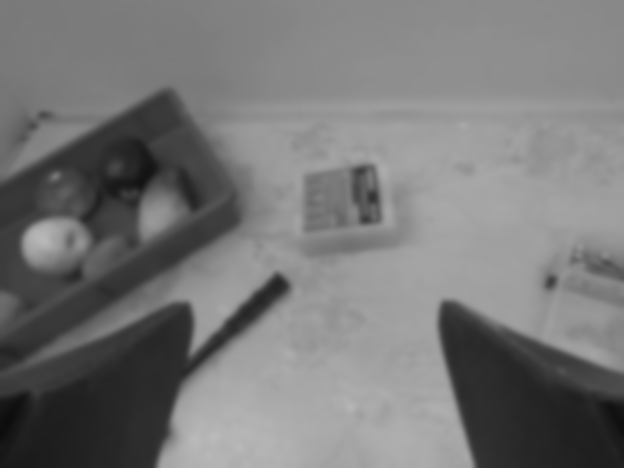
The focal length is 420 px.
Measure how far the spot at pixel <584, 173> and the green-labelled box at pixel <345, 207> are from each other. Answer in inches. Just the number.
10.1
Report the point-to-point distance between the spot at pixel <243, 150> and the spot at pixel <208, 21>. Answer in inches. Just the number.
6.4
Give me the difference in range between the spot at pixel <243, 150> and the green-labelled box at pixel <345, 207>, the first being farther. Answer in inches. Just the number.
5.6
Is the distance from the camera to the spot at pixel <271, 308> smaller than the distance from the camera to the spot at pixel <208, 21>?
yes
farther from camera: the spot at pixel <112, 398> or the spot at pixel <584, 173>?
spot at pixel <584, 173>
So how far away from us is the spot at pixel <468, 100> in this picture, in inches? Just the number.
20.7
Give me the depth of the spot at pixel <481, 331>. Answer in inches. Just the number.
4.3
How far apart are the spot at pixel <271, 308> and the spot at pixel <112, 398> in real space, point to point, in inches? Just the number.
14.1
